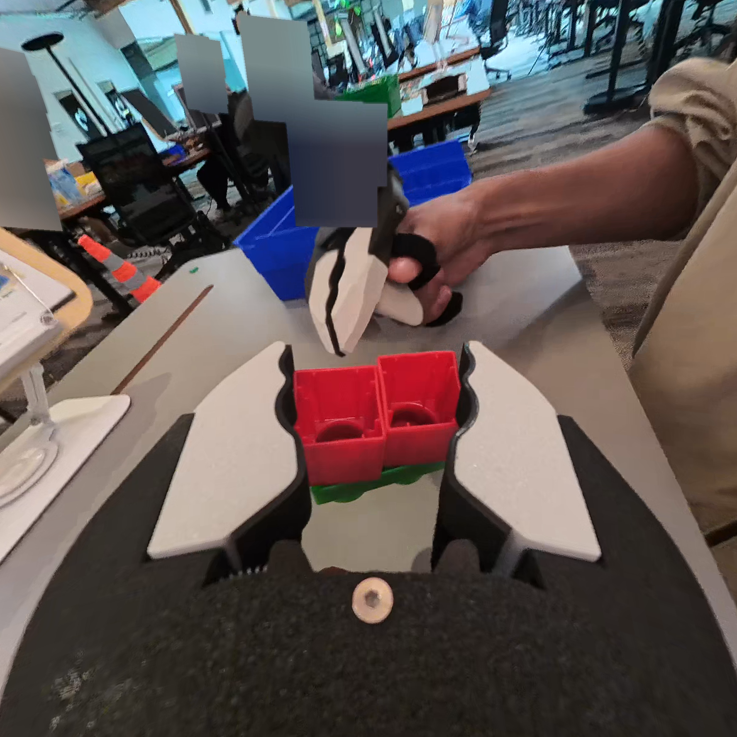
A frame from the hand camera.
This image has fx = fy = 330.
Q: Tell me the distance from the viewpoint to the spot at pixel (225, 147).
A: Around 310.5 cm.
Q: Determine the distance from the spot at pixel (225, 147) to the spot at pixel (267, 514).
A: Around 388.8 cm.
Q: Quick one: depth of the spot at pixel (122, 419)?
A: Around 42.2 cm.
Q: Compute the depth of the spot at pixel (267, 514) in camera coordinates.
A: Around 6.6 cm.
Q: Estimate the distance between the camera and the spot at pixel (600, 705).
A: Around 3.9 cm.
Q: distance camera the spot at pixel (159, 671)
A: Around 4.3 cm.
Q: Give me the range from the camera to the spot at pixel (352, 78).
A: Around 430.5 cm.
